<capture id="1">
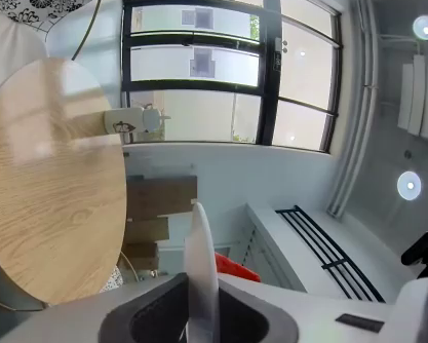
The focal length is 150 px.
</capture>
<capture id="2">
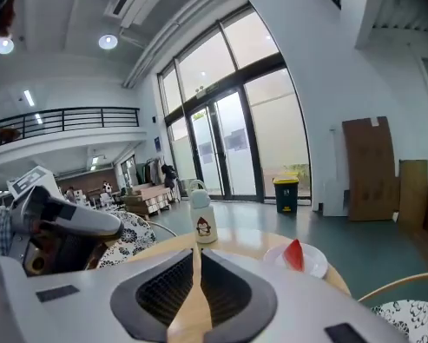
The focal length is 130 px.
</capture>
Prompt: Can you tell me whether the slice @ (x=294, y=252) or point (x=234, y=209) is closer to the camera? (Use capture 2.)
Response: slice @ (x=294, y=252)

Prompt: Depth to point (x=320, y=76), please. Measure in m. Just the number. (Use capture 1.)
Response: 2.83

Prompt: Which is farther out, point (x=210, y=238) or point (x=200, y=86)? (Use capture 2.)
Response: point (x=200, y=86)

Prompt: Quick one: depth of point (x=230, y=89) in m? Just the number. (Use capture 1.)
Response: 2.57

